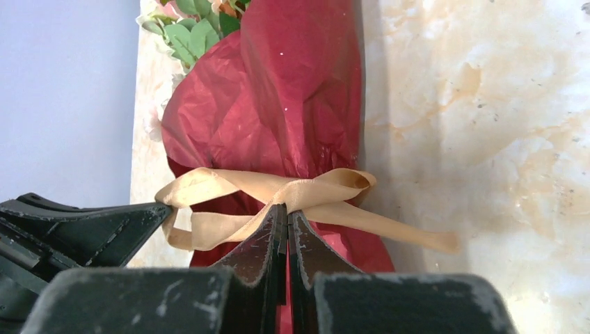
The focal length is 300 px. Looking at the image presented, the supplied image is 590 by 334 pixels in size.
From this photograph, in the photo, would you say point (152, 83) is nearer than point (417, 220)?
No

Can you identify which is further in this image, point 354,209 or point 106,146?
point 106,146

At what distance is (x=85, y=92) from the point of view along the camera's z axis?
0.652 metres

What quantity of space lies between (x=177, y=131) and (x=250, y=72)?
0.156 metres

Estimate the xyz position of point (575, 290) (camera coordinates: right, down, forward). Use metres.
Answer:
(0.134, 0.058, 0.142)

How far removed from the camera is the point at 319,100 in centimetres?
18.5

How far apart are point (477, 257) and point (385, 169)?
0.079m

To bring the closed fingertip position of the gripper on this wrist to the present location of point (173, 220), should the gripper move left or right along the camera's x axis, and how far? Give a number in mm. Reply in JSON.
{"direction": "left", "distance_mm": 111}

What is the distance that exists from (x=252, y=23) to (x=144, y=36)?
1.918 ft

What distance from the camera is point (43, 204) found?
10.01 inches

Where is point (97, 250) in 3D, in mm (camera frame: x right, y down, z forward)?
(-168, 69, 252)

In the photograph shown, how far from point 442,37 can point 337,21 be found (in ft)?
0.225

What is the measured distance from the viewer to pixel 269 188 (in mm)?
180

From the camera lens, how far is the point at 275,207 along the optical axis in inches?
5.36

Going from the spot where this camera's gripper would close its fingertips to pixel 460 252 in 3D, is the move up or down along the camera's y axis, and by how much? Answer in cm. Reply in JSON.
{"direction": "down", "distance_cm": 3.0}

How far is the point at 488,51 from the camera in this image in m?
0.173

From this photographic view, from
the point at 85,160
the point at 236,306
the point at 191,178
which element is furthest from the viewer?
the point at 85,160

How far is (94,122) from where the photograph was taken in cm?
66.2

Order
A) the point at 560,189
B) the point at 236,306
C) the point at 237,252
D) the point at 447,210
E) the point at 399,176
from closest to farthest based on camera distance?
the point at 236,306 < the point at 237,252 < the point at 560,189 < the point at 447,210 < the point at 399,176

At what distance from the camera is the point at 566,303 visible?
0.472ft

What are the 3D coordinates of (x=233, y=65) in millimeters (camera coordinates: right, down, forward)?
(-52, -87, 253)

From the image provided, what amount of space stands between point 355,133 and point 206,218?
0.139 meters

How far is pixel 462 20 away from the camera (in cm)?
18.4

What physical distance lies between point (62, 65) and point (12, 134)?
0.551ft

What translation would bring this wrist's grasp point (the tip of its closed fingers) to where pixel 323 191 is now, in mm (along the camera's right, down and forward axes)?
(19, -8, 12)

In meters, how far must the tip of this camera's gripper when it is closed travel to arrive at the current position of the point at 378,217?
0.057

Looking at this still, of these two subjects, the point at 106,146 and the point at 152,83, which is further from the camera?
the point at 106,146
